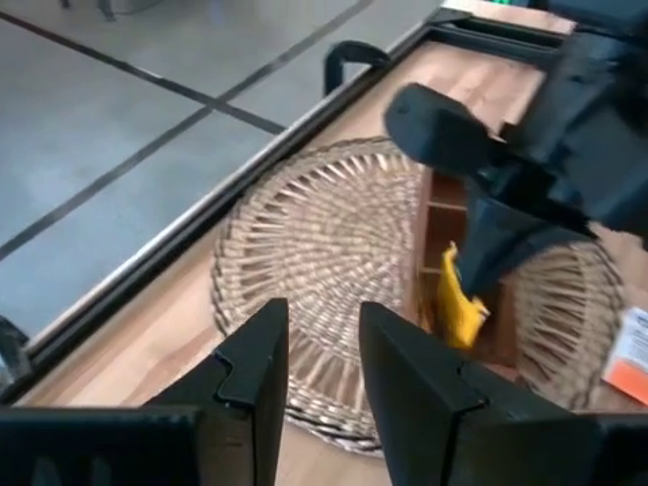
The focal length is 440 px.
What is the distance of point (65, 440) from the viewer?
0.03m

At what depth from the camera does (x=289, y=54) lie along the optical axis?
2.64 metres

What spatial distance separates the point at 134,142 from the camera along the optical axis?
2.12 metres

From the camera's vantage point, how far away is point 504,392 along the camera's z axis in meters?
0.07

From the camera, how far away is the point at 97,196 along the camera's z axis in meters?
1.85

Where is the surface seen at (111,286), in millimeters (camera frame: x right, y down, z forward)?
(-204, 42, 404)

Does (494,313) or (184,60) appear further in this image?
(184,60)

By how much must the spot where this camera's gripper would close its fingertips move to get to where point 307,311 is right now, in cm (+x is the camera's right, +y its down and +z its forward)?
(-1.8, 4.1, 28.6)

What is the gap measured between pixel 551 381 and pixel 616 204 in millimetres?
205

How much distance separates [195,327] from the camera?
392mm

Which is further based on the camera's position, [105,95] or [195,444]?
[105,95]

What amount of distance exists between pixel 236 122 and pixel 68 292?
1146mm

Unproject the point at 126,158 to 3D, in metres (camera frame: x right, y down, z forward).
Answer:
(-0.948, -0.404, 2.025)

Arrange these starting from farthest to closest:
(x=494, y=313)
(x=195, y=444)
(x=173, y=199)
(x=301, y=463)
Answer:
(x=173, y=199) → (x=494, y=313) → (x=301, y=463) → (x=195, y=444)

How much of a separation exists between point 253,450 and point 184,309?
372mm

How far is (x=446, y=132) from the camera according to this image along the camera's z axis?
0.720 feet

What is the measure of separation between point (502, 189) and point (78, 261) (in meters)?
1.72

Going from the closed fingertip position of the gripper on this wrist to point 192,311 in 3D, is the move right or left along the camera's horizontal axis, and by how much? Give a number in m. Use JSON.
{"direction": "left", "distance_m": 0.126}

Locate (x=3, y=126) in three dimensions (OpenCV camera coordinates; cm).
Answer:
(-175.4, -64.0, 225.2)

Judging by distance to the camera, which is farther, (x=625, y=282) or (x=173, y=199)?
(x=173, y=199)

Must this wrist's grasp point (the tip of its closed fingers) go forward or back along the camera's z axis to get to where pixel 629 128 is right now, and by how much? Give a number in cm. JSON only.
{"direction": "forward", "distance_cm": 9.3}

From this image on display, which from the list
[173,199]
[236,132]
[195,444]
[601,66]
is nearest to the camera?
[195,444]

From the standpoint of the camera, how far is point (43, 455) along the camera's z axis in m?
0.03

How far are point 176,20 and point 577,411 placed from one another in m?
3.43

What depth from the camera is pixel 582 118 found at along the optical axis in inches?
8.76

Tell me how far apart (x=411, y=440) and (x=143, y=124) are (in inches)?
95.58

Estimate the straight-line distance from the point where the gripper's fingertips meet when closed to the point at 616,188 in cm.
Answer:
15.7
